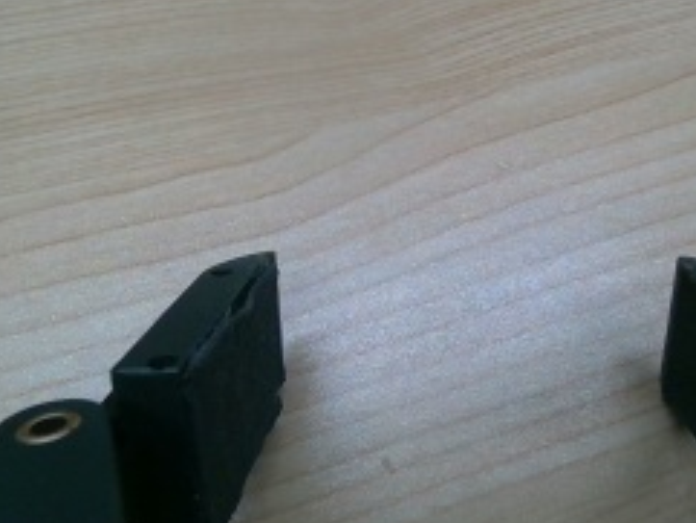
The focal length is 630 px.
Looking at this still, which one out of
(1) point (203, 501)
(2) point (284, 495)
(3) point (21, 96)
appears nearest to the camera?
(1) point (203, 501)

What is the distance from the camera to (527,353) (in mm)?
108

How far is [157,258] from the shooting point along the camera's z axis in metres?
0.125

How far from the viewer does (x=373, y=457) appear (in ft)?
0.334

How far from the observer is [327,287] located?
0.388 feet

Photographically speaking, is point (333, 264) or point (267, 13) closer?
point (333, 264)

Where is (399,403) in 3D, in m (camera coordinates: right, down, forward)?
(0.009, 0.024, 0.106)

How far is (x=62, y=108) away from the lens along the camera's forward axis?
14.6 centimetres

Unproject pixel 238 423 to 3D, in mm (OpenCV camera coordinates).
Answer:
(-13, 20, 79)

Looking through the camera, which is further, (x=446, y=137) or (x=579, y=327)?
(x=446, y=137)

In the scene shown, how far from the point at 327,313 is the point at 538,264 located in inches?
1.60

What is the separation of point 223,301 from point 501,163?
0.072m

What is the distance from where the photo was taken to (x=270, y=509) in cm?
10.0

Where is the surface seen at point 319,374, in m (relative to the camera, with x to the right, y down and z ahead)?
(-0.005, 0.020, 0.110)

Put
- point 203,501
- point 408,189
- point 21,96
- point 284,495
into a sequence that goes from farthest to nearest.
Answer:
point 21,96, point 408,189, point 284,495, point 203,501

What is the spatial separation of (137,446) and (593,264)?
8.5 cm

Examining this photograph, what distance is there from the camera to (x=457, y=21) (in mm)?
150

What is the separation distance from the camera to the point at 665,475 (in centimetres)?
9.5

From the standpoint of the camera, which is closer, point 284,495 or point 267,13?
point 284,495

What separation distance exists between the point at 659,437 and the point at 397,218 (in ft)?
0.202

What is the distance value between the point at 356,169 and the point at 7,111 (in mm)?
79

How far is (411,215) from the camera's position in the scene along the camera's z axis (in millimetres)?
124
